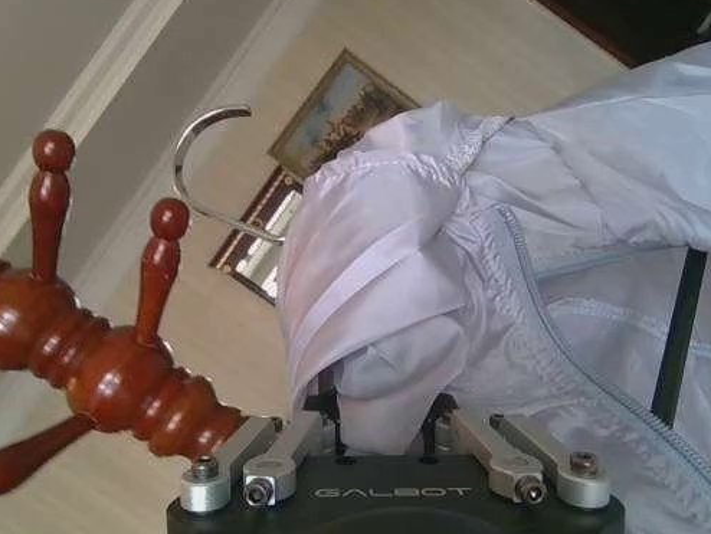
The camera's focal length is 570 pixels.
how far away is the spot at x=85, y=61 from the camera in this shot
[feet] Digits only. 7.9
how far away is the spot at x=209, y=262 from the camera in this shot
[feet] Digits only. 11.5
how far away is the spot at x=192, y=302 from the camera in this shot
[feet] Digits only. 11.5
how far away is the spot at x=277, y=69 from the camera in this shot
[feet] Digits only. 11.7
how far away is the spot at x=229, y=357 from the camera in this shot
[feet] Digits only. 11.5
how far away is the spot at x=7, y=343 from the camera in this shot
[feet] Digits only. 1.4
